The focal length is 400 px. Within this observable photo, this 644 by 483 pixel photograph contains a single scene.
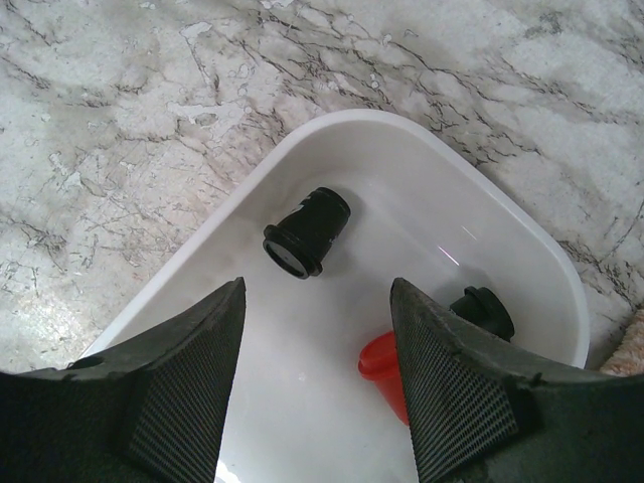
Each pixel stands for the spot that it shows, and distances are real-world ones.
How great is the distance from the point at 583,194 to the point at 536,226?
0.107 meters

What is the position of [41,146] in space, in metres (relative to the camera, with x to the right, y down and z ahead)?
(-0.161, -0.055, 0.222)

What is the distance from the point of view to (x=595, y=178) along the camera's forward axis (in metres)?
0.252

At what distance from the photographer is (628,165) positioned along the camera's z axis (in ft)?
0.839

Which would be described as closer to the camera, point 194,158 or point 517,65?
point 194,158

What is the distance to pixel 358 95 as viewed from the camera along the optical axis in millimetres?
244

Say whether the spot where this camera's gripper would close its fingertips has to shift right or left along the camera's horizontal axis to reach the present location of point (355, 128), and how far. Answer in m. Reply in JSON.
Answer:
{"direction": "right", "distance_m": 0.020}

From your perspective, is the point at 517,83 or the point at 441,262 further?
the point at 517,83

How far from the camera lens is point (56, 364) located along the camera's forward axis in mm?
209

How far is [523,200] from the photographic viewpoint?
0.246 meters

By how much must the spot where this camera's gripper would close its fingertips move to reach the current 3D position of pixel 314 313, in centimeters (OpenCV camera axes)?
(0.0, 2.1, 7.3)

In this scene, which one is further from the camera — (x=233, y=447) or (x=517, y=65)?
(x=517, y=65)

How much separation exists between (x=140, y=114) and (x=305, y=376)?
17.9 centimetres

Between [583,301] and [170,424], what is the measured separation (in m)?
0.172

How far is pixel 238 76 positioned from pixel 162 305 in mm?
145

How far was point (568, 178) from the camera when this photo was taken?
9.87 inches

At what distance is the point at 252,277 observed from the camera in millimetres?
219

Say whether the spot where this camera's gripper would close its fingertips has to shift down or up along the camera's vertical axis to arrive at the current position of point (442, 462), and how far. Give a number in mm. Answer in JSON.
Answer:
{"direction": "down", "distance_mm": 31}

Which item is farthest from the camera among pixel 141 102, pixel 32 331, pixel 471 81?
pixel 471 81

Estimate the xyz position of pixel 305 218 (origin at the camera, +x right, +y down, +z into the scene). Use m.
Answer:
(-0.009, -0.013, 0.200)

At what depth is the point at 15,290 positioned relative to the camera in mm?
212

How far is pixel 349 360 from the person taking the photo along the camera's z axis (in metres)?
0.221

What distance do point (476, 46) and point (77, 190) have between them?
0.856 ft

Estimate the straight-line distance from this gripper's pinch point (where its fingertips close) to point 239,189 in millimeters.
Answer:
52

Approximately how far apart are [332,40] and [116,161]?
5.91 inches

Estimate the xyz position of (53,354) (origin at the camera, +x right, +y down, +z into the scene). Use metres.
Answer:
(-0.145, 0.060, 0.210)

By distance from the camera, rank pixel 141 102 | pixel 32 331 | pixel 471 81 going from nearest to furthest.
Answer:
pixel 32 331 < pixel 141 102 < pixel 471 81
